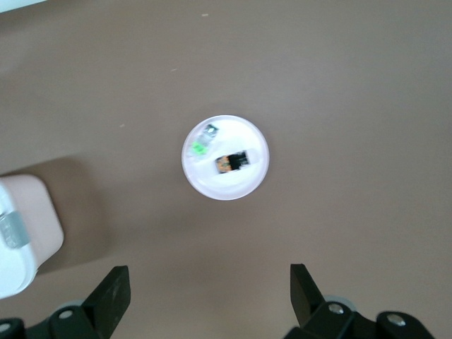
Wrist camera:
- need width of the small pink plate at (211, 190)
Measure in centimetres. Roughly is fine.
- ~19cm
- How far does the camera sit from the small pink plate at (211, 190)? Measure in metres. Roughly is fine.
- ~0.61m
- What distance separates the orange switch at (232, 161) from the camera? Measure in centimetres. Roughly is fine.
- ~60cm
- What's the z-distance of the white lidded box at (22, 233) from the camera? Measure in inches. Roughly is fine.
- ~19in
